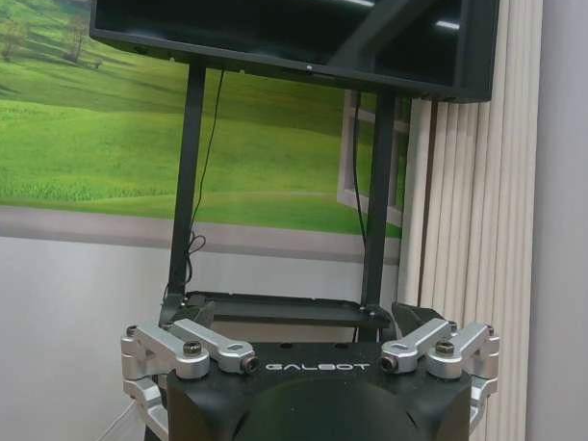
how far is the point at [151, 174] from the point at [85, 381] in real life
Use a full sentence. A straight line from the point at [85, 381] to the point at [151, 174] would be 0.604 m long.
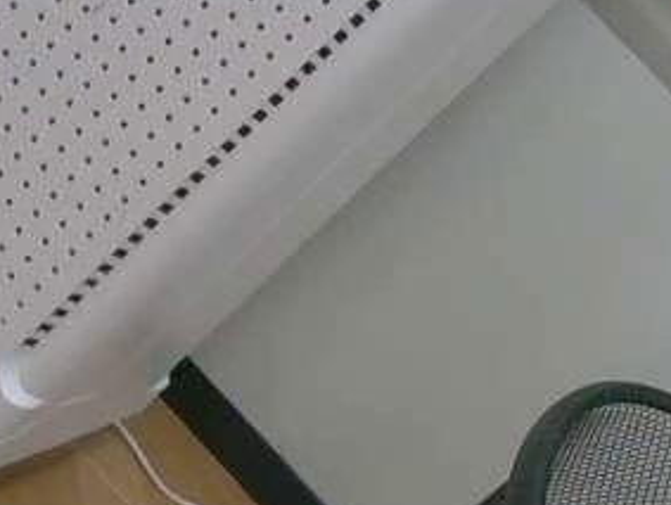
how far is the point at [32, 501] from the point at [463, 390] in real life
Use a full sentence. A straight line from the point at [463, 390] to the point at [32, 501] would be 0.485 m long.
